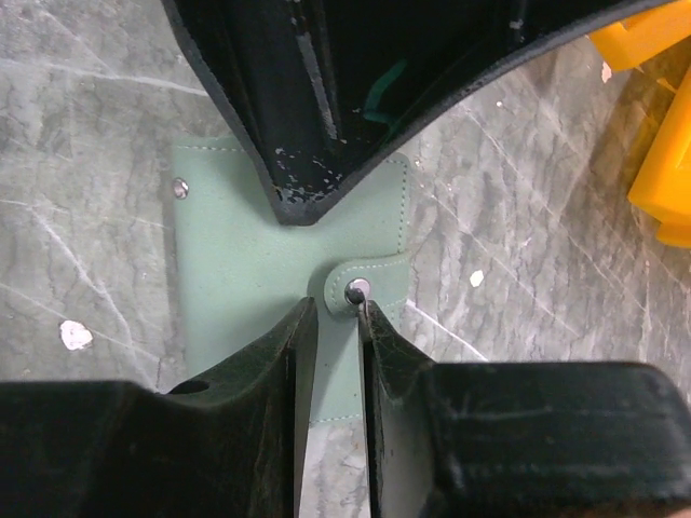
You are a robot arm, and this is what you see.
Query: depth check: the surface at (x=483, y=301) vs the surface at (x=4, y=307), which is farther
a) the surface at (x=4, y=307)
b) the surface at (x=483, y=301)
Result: b
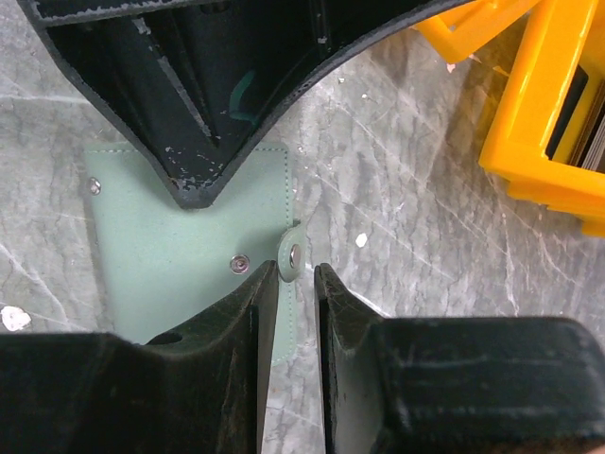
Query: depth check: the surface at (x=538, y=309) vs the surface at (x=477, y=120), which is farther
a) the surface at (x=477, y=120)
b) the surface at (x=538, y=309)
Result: b
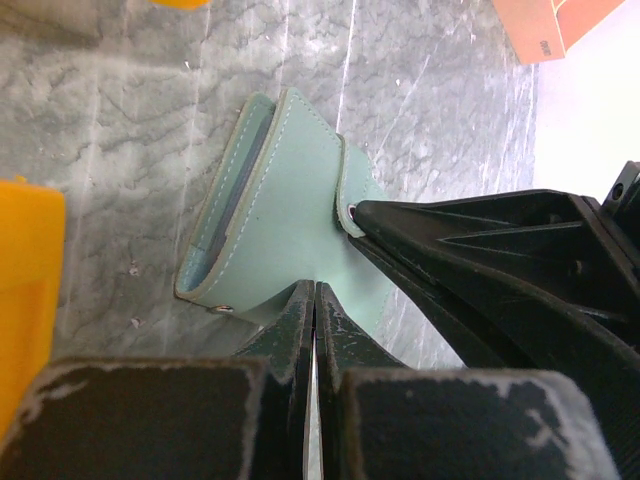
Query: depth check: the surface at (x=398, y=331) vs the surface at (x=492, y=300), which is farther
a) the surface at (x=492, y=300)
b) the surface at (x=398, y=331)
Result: b
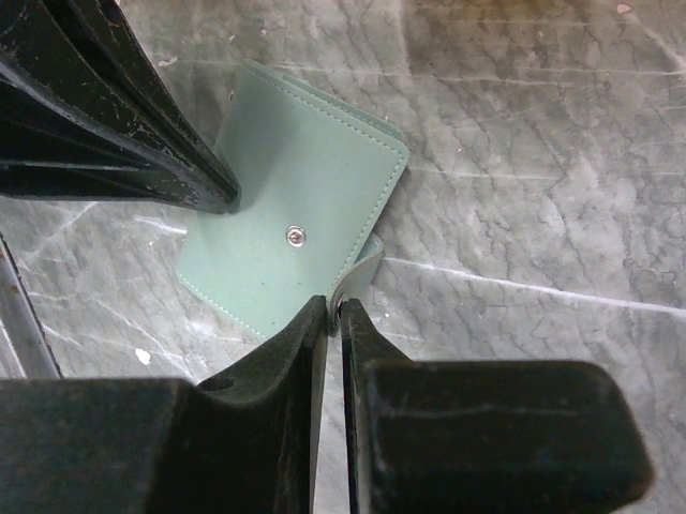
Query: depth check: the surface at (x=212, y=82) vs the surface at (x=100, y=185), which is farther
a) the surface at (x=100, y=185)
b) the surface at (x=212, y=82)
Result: b
